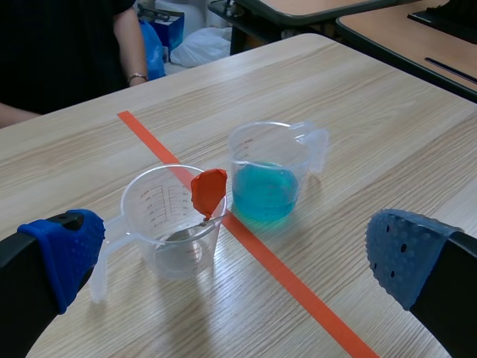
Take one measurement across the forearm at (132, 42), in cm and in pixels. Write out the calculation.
Actual span ≈ 6.0 cm
Edges: (119, 46), (142, 40)
Span in pixels = √((142 − 119)² + (46 − 40)²) = 24 px
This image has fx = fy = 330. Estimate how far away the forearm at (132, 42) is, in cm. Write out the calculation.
Depth = focal length × actual span / span in pixels = 330 × 6.0 / 24 = 82.5 cm
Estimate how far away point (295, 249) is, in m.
0.37
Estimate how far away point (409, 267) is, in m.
0.09
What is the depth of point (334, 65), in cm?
68.0
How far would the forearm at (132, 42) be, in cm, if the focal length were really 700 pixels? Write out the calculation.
Depth = focal length × actual span / span in pixels = 700 × 6.0 / 24 = 175.0 cm
